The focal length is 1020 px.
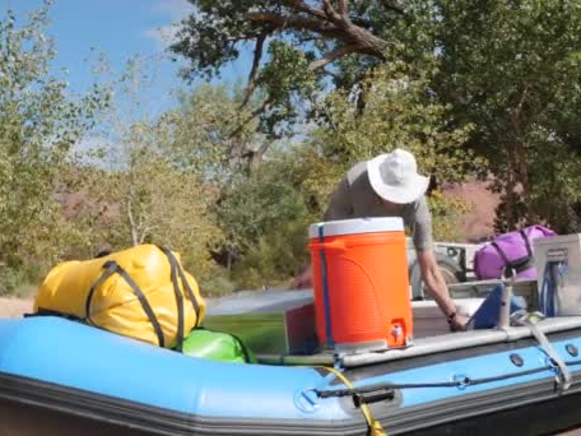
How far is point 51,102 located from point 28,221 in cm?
202

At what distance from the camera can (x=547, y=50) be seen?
57.7 feet

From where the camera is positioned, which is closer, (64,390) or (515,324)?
(64,390)

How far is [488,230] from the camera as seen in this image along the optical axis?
46.1 meters

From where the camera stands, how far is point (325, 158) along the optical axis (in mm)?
18473

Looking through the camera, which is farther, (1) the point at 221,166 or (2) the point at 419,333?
(1) the point at 221,166

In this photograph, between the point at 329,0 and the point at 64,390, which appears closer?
the point at 64,390

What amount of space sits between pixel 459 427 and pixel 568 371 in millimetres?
807

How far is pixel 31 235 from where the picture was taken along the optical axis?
1751 cm

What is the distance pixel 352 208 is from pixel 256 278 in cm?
2290

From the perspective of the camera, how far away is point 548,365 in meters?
5.23

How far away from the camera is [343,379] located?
4.58 meters

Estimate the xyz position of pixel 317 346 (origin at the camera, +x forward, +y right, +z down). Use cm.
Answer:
(521, 14, 66)

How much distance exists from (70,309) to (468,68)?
1479cm

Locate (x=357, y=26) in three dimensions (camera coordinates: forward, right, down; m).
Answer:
(22.53, 1.48, -4.25)

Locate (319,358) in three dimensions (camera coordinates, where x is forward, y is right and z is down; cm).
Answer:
(476, 13, 66)

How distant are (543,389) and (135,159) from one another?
54.8 feet

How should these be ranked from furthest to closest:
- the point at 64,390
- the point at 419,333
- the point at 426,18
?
1. the point at 426,18
2. the point at 419,333
3. the point at 64,390

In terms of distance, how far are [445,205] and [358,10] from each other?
7.37 meters

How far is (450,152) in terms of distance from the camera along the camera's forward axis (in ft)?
61.3

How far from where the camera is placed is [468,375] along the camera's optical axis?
4.91 metres

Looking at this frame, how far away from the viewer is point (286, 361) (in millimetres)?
4953

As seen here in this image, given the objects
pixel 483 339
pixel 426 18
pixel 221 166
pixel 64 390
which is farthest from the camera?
pixel 221 166
